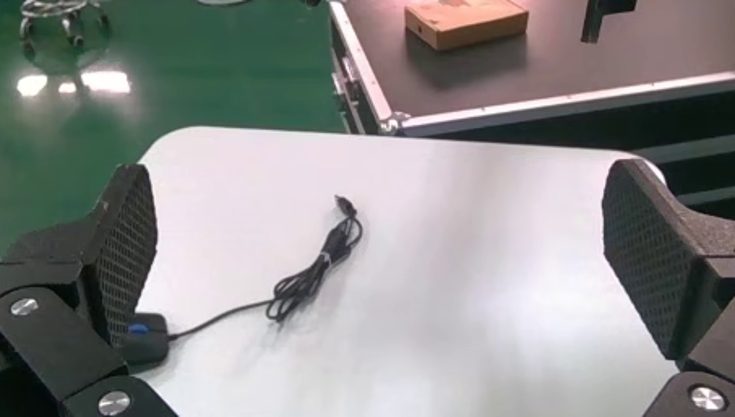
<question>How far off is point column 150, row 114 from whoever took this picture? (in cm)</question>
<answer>259.9 cm</answer>
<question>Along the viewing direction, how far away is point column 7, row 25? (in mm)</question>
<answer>3130 mm</answer>
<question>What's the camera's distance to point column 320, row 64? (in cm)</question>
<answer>301.6 cm</answer>
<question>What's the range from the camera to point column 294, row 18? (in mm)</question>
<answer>3389 mm</answer>
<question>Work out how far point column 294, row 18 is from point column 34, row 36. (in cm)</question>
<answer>120.3 cm</answer>
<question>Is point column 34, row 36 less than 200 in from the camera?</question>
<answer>yes</answer>
